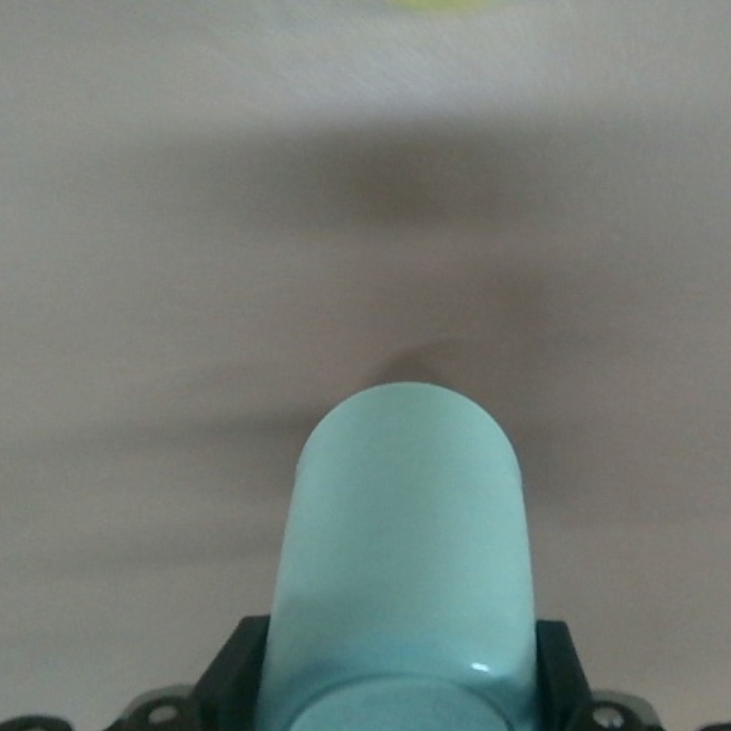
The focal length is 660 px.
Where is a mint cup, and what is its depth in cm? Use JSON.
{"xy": [397, 694], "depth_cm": 11.8}
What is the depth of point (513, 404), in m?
0.237
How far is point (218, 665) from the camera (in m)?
0.132
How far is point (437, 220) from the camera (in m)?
0.208
